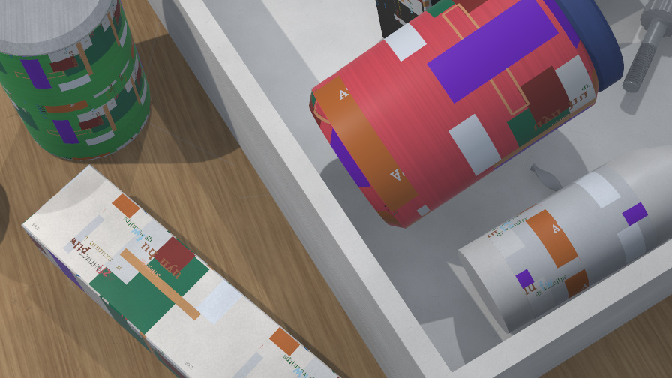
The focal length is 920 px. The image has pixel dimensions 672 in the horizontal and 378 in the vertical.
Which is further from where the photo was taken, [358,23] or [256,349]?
[358,23]

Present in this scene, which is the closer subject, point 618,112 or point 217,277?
point 217,277

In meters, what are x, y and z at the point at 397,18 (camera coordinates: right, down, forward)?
(0.036, -0.098, 0.529)

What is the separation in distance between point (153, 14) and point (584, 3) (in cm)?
27.8

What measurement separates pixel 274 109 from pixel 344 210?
3.26 inches

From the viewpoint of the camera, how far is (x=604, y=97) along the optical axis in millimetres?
544

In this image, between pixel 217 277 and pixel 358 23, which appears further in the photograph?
pixel 358 23

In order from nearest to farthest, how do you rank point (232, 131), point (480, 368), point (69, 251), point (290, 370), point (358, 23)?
point (480, 368) < point (290, 370) < point (69, 251) < point (232, 131) < point (358, 23)

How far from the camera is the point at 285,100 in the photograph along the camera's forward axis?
54.5 cm

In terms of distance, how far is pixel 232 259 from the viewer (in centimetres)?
50.1

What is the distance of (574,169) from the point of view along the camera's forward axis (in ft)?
1.712

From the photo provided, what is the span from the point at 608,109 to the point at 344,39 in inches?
6.44

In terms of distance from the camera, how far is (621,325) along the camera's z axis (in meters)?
0.481

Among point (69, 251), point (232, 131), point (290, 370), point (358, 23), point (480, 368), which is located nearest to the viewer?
point (480, 368)

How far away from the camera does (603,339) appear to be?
1.570ft

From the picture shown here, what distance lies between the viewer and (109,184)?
0.482 meters

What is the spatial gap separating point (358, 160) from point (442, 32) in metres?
0.074

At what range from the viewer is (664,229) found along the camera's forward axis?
0.446m

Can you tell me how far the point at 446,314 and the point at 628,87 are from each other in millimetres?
176

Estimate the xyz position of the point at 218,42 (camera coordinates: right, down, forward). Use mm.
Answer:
(-61, -76, 476)

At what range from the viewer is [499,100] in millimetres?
431

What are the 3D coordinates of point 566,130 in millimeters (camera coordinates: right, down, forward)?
(134, -34, 534)

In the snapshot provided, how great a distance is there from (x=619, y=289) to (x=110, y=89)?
27.4 centimetres
